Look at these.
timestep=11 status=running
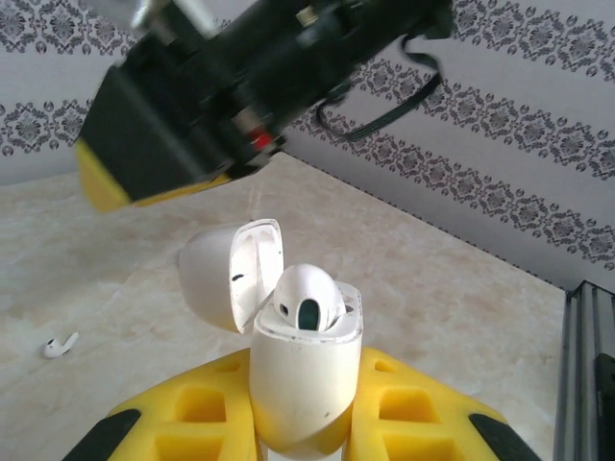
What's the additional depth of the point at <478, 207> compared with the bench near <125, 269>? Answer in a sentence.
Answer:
The depth of the point at <478, 207> minus the depth of the bench near <125, 269> comes out to 11.5 in.
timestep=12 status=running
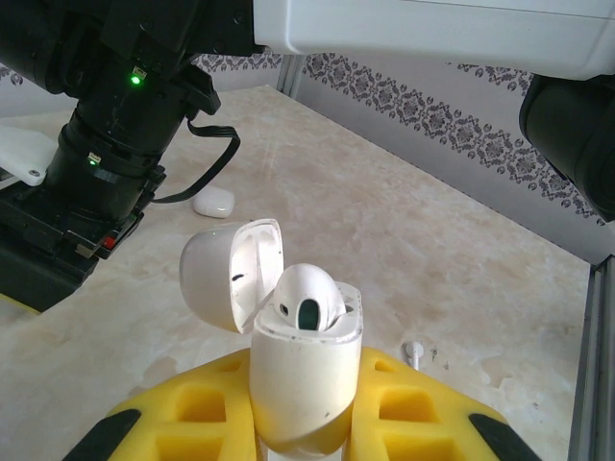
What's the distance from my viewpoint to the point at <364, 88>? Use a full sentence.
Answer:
The range from the camera to the point at <364, 88> is 31.4 in.
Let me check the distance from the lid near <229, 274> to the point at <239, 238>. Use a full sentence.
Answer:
The Euclidean distance from the lid near <229, 274> to the point at <239, 238> measures 0.4 in.
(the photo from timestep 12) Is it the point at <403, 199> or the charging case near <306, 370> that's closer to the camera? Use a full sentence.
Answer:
Of the two, the point at <403, 199> and the charging case near <306, 370>, the one nearest the camera is the charging case near <306, 370>.
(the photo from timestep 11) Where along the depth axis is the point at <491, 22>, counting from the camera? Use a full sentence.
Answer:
Relative to the camera, the point at <491, 22> sits at a depth of 24.3 in.
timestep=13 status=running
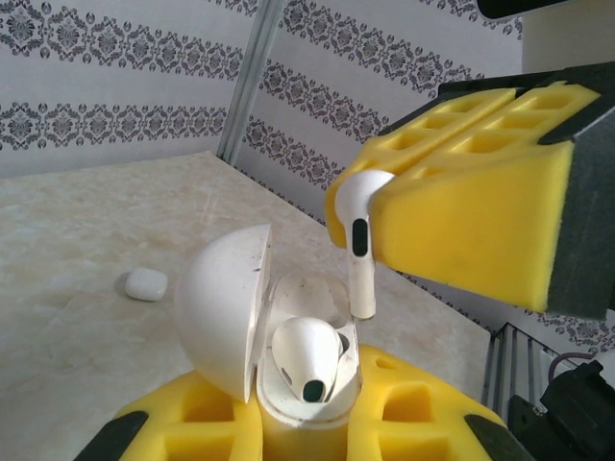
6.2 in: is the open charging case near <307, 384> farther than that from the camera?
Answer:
No.
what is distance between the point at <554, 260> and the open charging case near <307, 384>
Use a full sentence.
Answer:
The point at <554, 260> and the open charging case near <307, 384> sit about 2.1 in from each other.
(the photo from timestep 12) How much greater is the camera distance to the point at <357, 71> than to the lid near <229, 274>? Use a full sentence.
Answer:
The difference in camera distance, the point at <357, 71> minus the lid near <229, 274>, is 28.3 in.
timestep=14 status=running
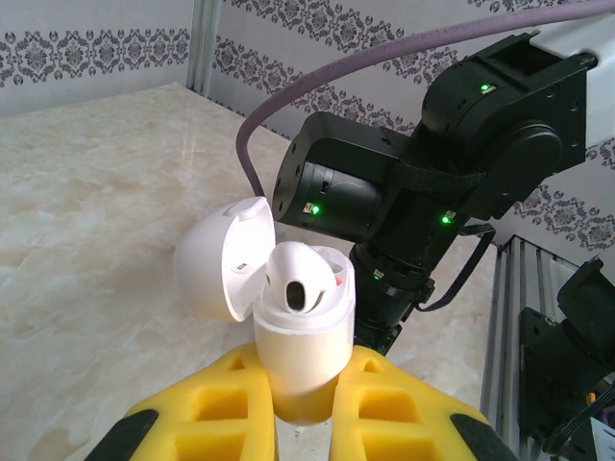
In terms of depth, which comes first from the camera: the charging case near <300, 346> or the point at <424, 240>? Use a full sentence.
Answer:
Measured from the camera, the closer of the charging case near <300, 346> and the point at <424, 240> is the charging case near <300, 346>.
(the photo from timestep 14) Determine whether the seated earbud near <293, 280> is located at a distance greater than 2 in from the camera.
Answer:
Yes.
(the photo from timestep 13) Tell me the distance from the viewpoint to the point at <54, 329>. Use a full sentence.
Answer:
Seen from the camera, the point at <54, 329> lies at a depth of 14.6 in.
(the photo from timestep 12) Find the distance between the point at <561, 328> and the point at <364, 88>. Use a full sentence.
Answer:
The distance separating the point at <561, 328> and the point at <364, 88> is roughly 22.6 in.
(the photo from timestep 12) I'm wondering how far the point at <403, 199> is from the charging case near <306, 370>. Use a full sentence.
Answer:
The distance of the charging case near <306, 370> from the point at <403, 199> is about 22.2 in.
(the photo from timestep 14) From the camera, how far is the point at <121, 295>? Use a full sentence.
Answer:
The point at <121, 295> lies at roughly 14.1 in from the camera.
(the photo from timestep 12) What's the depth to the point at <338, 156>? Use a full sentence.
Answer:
The picture puts the point at <338, 156> at a depth of 25.9 in.
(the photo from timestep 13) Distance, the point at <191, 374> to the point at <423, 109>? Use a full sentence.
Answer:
The point at <191, 374> and the point at <423, 109> are 4.0 in apart.
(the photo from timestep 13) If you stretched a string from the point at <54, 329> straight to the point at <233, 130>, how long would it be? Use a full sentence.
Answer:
As the crow flies, the point at <54, 329> to the point at <233, 130> is 25.3 in.
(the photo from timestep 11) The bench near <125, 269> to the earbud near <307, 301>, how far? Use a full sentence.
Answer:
The segment joining the bench near <125, 269> and the earbud near <307, 301> has a length of 16.6 in.
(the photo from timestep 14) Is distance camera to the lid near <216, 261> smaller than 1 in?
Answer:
No.
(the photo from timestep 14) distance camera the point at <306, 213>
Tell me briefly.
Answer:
The depth of the point at <306, 213> is 8.6 in.
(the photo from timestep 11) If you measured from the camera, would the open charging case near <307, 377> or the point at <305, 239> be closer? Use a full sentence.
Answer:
Between the open charging case near <307, 377> and the point at <305, 239>, the one closer to the camera is the open charging case near <307, 377>.
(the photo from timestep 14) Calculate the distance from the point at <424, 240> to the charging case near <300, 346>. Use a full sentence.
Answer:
The segment joining the point at <424, 240> and the charging case near <300, 346> has a length of 7.4 in.
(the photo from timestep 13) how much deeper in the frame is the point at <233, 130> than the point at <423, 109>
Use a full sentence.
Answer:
The depth of the point at <233, 130> exceeds that of the point at <423, 109> by 31.1 in.
